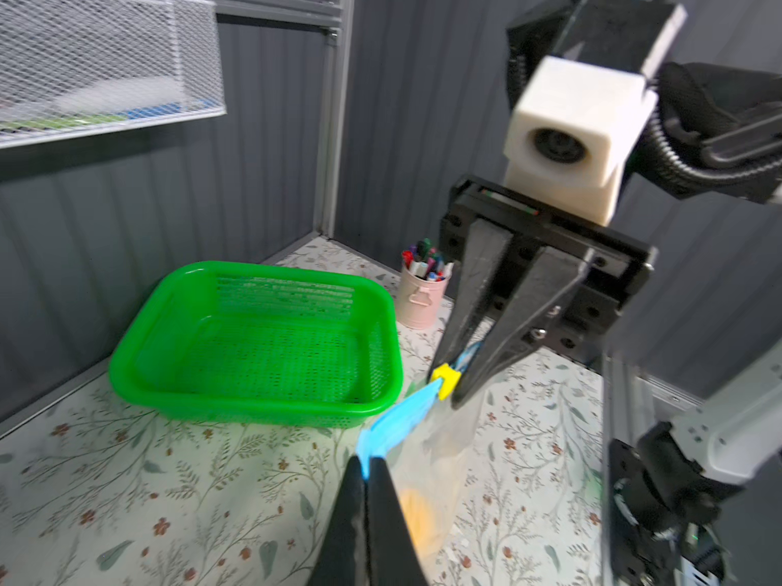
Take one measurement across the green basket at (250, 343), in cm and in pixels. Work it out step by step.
Physical size ≈ 37.4 cm
Opposite edges: (124, 336), (399, 351)
Size in the image = √((399 - 124)² + (351 - 336)²) = 275 px
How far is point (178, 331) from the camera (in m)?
0.548
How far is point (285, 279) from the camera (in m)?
0.604
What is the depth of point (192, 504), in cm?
40.8
